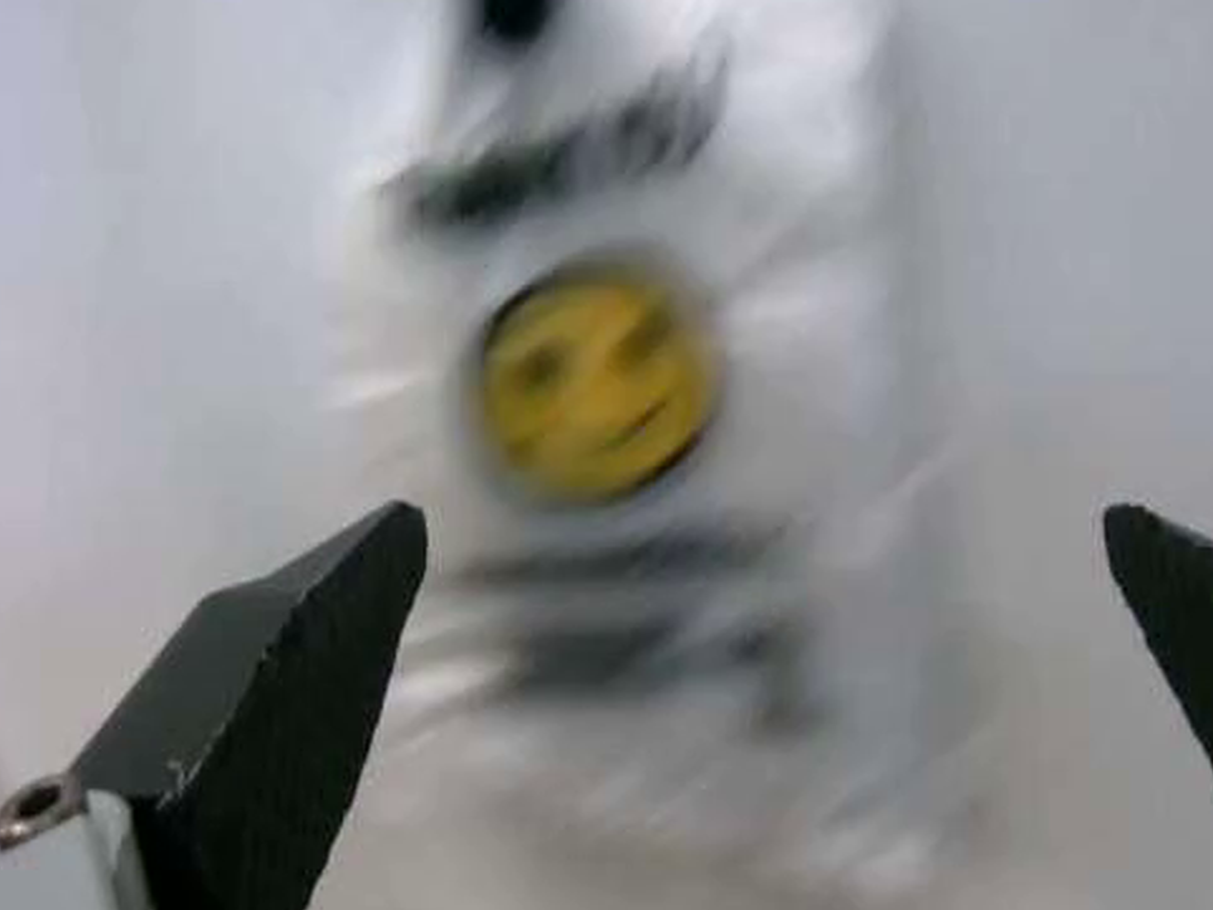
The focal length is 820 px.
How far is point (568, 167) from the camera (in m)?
0.376
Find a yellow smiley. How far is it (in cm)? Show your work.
Position in the image: (593, 356)
Endpoints: (494, 448), (689, 318)
Size in the image = sqrt((689 - 494)**2 + (448 - 318)**2) = 234 px
Physical size ~ 11.0 cm
Depth = focal length * physical size / size in the image = 820 * 11.0 / 234 = 38.5 cm
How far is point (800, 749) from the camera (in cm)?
39.5
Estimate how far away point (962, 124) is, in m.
0.349
